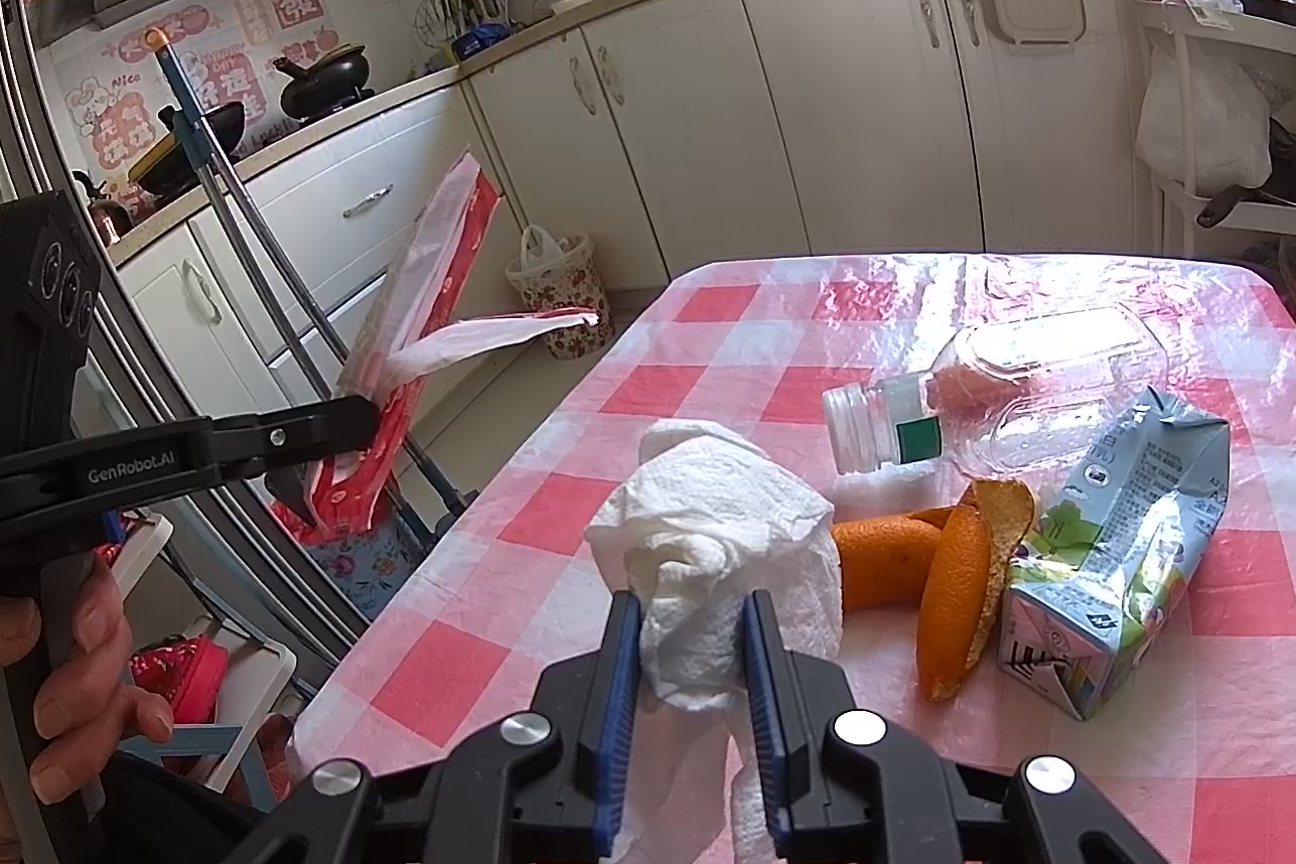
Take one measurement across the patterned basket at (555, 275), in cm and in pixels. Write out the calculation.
Actual size ≈ 19.5 cm
Edge pixels: (521, 300), (600, 279)
Size in the image = √((600 - 521)² + (300 - 279)²) = 82 px
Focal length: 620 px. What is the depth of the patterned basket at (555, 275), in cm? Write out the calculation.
Distance from the camera = focal length × actual size / size in the image = 620 × 19.5 / 82 = 147.4 cm
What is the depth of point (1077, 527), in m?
0.188
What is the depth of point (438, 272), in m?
0.191
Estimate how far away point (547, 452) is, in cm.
38.2
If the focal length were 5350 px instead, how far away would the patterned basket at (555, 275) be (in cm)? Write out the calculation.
Distance from the camera = focal length × actual size / size in the image = 5350 × 19.5 / 82 = 1272.3 cm
